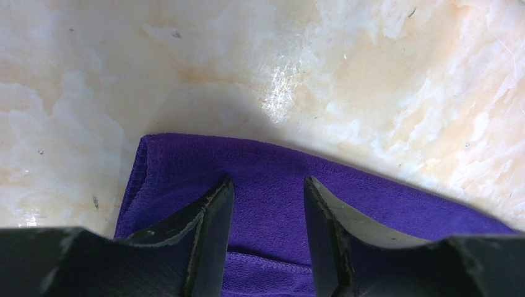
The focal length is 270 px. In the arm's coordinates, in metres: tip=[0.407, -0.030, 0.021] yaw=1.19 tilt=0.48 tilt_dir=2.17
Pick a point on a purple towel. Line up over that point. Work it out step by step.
Purple towel: at (182, 162)
Where the gripper would land: (264, 177)
Offset right in the image ≈ -0.042 m
Offset up in the image ≈ 0.020 m
Image right, in the arm's axes = (cos(yaw), sin(yaw)) = (cos(1.19), sin(1.19)) = (0.372, 0.928)
Image up, in the arm's axes = (-sin(yaw), cos(yaw)) = (-0.928, 0.372)
Move = offset right * image right + offset up * image up = -0.042 * (0.372, 0.928) + 0.020 * (-0.928, 0.372) = (-0.034, -0.032) m
New position = tip + move = (0.407, -0.030) + (-0.034, -0.032) = (0.373, -0.062) m
Distance to move = sqrt((-0.034)^2 + (-0.032)^2) = 0.047 m
Lined up before the move (within 0.02 m)? 0.047 >= 0.02, so no
